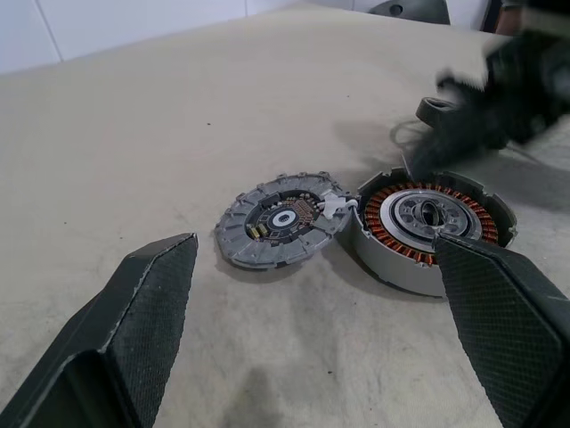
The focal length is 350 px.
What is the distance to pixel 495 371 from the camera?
0.074 metres

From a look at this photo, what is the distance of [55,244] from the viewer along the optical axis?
23.8cm

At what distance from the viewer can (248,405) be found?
0.518 ft

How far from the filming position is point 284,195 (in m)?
0.257

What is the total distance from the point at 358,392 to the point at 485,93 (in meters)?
0.204

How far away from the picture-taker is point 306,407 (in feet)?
0.512

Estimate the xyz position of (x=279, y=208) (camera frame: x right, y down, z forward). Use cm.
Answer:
(-0.2, -0.5, 24.6)

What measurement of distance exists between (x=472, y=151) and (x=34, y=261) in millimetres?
294

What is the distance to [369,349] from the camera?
0.578 feet

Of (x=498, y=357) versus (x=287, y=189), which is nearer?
(x=498, y=357)

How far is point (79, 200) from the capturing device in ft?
0.893

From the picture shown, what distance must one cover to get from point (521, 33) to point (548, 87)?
0.040m

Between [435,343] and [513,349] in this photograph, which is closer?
[513,349]

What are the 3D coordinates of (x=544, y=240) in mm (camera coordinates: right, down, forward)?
(174, 17, 229)

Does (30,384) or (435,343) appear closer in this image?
(30,384)

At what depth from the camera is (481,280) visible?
0.080 m
